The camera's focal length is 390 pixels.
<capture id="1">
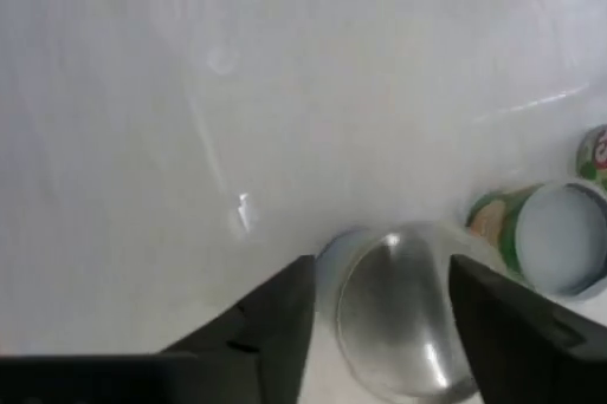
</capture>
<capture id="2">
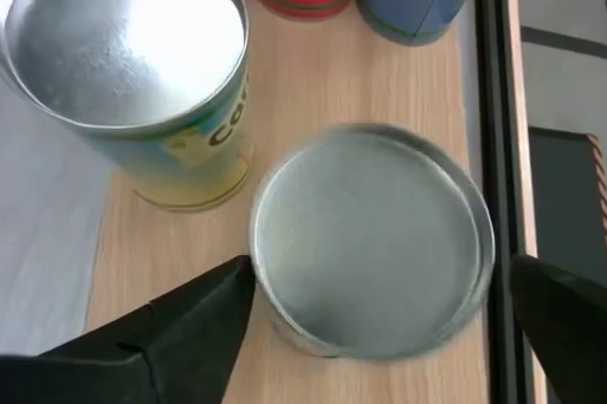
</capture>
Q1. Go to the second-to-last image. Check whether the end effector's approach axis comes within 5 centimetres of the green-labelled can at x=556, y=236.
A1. no

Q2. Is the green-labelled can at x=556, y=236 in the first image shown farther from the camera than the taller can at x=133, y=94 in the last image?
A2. yes

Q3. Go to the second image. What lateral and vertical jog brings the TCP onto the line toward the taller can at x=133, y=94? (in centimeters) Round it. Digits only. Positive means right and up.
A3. [-7, 5]

